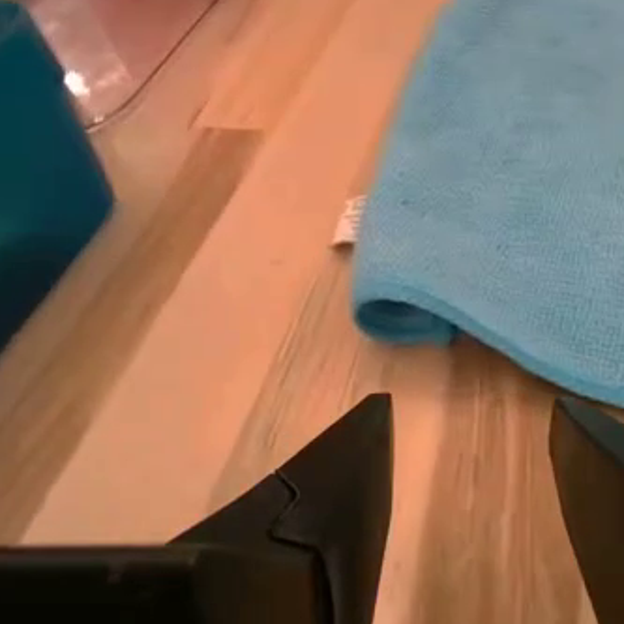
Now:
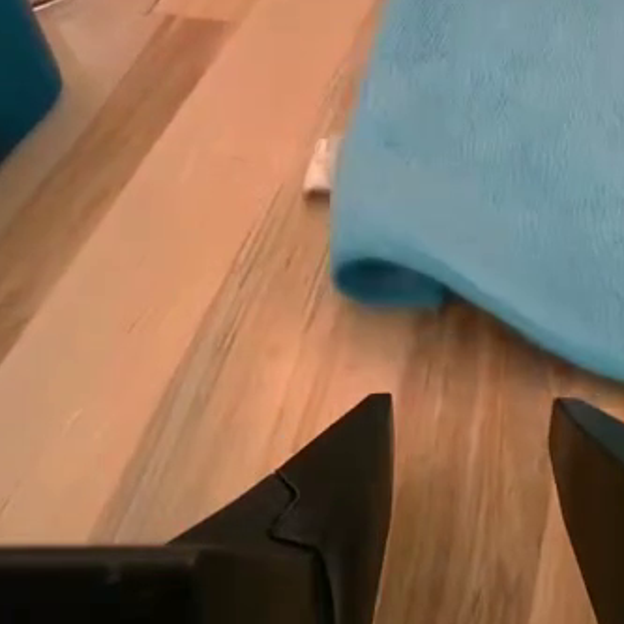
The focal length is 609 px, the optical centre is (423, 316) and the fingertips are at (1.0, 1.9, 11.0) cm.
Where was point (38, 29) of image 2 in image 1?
[91, 150]
